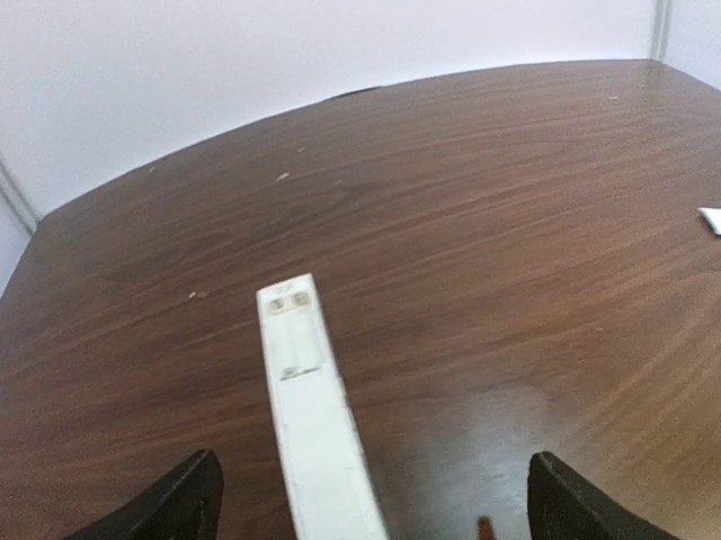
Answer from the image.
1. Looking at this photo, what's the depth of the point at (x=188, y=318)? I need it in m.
0.222 metres
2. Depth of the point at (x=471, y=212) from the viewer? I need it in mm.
251 millimetres
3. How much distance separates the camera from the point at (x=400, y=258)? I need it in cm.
23.0 centimetres
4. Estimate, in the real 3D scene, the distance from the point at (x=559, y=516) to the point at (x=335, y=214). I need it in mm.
235 millimetres
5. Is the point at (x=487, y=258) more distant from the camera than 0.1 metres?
yes
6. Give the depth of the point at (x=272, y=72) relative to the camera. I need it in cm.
43.0 centimetres
